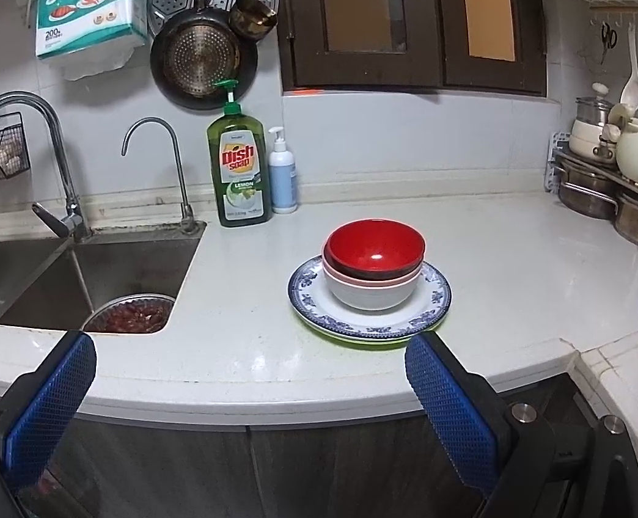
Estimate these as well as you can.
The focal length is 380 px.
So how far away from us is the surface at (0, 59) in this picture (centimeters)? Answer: roughly 57.7 centimeters
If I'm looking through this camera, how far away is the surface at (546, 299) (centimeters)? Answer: roughly 49.2 centimeters
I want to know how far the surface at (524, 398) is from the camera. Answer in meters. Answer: roughly 0.415 meters
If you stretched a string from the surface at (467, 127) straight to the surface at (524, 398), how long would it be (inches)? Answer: roughly 25.2 inches
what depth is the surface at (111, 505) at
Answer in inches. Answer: roughly 20.1 inches
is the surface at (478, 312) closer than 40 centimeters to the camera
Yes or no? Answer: no
